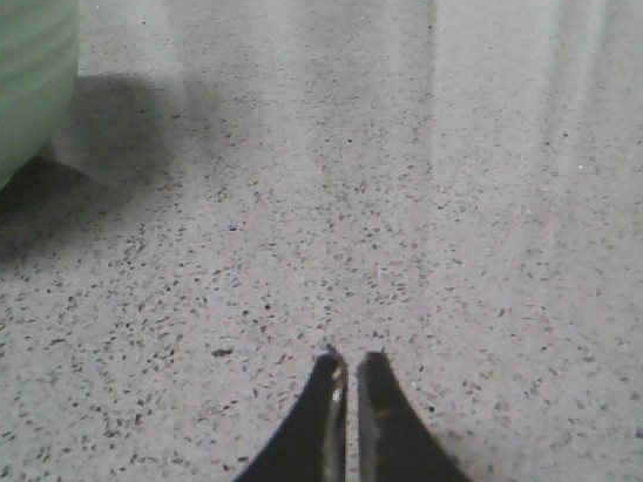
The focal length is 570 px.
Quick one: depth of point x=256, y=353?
17.6 centimetres.
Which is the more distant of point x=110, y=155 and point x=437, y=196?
Point x=110, y=155.
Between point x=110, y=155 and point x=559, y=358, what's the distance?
22.5 centimetres.
